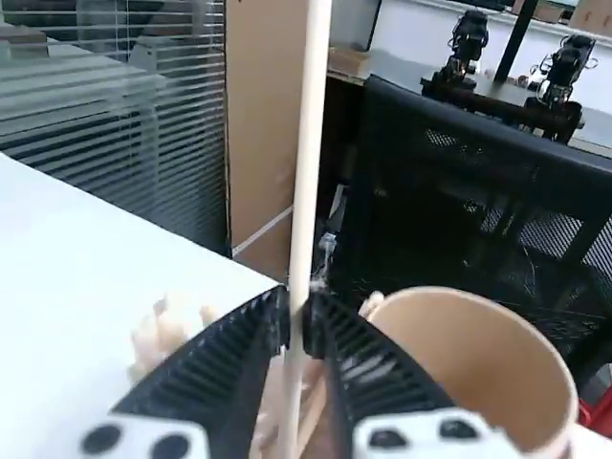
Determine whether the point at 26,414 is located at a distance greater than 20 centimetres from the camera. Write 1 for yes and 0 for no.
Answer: 1
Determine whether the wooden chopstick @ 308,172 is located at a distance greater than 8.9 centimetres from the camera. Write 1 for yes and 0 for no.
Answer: 1
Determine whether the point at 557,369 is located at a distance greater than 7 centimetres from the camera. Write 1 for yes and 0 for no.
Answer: 1
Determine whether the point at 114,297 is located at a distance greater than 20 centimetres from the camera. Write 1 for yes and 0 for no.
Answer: 1
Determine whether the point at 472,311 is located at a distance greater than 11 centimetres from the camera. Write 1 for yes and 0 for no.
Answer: 1
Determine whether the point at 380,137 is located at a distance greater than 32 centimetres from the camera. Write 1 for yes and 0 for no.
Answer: 1
